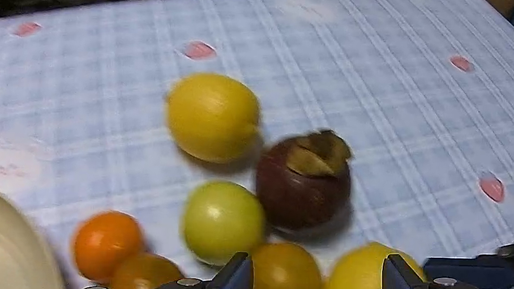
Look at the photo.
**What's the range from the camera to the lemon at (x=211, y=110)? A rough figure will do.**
Approximately 9 inches.

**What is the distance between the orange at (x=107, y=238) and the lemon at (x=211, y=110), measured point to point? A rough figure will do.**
They're about 3 inches apart.

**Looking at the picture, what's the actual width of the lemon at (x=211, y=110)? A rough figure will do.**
My estimate is 2 inches.

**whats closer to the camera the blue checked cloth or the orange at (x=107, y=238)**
It's the orange.

